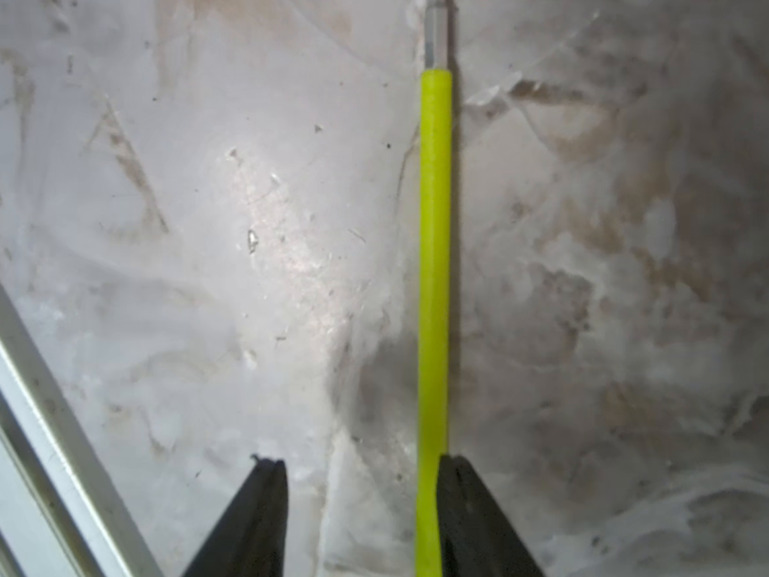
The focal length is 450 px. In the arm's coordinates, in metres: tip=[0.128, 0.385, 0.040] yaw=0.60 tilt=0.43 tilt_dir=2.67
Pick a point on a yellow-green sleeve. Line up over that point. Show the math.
Yellow-green sleeve: at (432, 279)
Spot straight below the gripper: (385, 424)
Gap right in the image ≈ 0.012 m
Gap up in the image ≈ 0.038 m
Image right, in the arm's axes = (cos(yaw), sin(yaw)) = (cos(0.60), sin(0.60)) = (0.825, 0.565)
Image up, in the arm's axes = (-sin(yaw), cos(yaw)) = (-0.565, 0.825)
Move = gap right * image right + gap up * image up = 0.012 * (0.825, 0.565) + 0.038 * (-0.565, 0.825) = (-0.012, 0.038) m
Goal = tip + move = (0.128, 0.385) + (-0.012, 0.038) = (0.116, 0.423) m
Length of the move = sqrt((-0.012)^2 + 0.038^2) = 0.040 m
Already lined up (within 0.02 m)? 0.040 >= 0.02, so no
